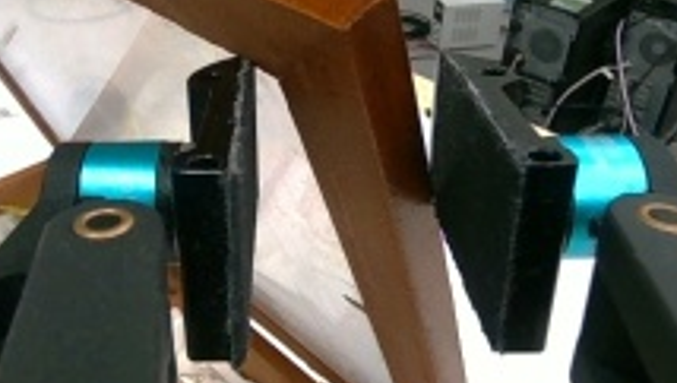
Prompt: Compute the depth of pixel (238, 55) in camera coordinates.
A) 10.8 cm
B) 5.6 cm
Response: A

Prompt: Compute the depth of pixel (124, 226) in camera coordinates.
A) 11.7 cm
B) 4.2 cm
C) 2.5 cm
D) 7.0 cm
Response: D

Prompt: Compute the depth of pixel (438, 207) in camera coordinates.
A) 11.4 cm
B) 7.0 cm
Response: A

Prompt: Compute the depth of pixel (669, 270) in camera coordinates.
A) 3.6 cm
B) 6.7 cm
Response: B

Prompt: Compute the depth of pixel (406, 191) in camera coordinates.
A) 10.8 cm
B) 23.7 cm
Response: A

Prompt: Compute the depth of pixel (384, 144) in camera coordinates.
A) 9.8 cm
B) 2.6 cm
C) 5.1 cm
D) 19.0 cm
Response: A

